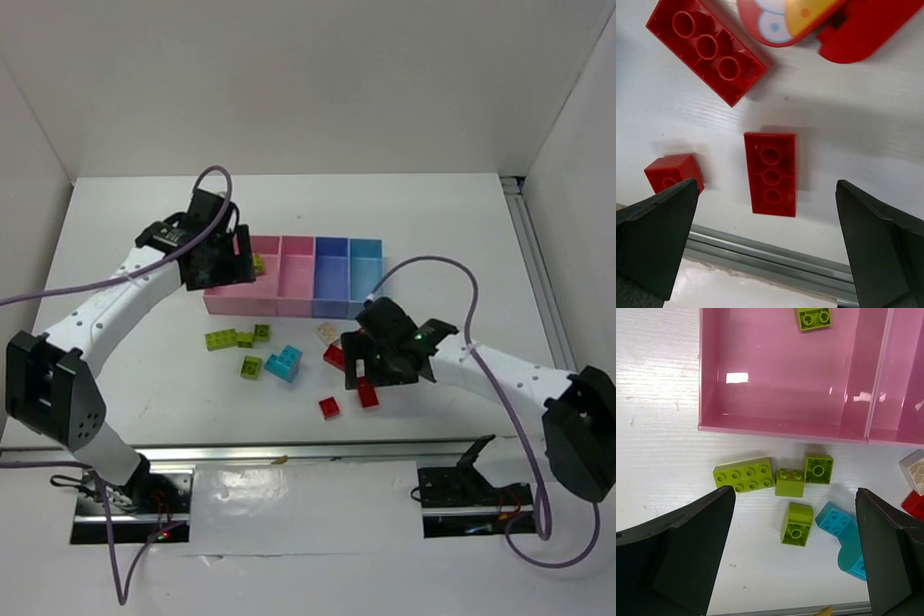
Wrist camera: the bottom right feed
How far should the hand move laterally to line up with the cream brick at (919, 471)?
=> 15.1 cm to the right
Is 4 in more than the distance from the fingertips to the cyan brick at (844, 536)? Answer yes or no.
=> no
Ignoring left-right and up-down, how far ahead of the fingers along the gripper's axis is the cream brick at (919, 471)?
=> 11.1 cm
